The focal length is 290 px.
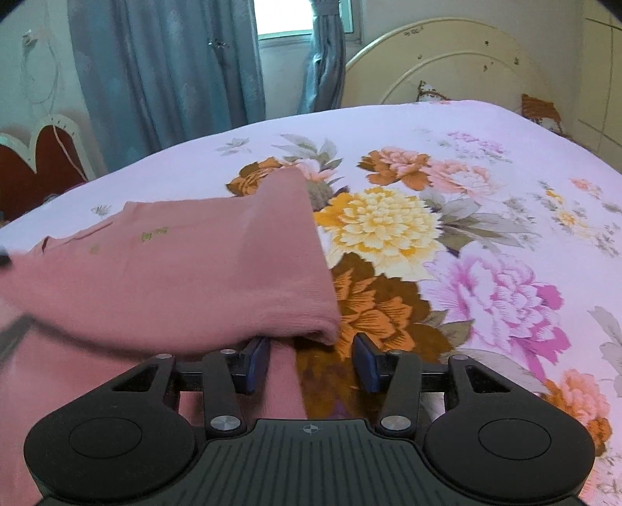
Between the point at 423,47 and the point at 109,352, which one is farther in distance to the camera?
the point at 423,47

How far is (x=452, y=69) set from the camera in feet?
3.54

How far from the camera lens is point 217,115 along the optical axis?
110.2 centimetres

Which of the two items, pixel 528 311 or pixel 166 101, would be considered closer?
pixel 528 311

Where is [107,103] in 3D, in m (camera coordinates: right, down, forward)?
(-0.882, -0.713, 0.908)

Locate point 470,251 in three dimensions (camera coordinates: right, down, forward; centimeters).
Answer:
(13.1, -1.0, 20.3)

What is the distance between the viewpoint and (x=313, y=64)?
102.5 cm

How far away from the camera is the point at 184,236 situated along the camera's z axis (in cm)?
25.1

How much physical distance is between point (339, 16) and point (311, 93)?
1.278 ft

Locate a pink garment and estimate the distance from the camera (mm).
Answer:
[186, 264], 216 mm

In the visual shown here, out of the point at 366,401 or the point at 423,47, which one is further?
the point at 423,47

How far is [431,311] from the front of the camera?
17.0 cm

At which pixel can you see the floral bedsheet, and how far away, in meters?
(486, 218), 0.231 meters

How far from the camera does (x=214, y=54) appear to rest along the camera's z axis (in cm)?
89.6

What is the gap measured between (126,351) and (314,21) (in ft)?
4.25

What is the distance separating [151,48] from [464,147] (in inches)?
48.73

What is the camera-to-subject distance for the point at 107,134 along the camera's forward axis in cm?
100.0

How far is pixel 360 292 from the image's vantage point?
7.49 inches

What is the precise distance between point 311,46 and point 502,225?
1.20 meters
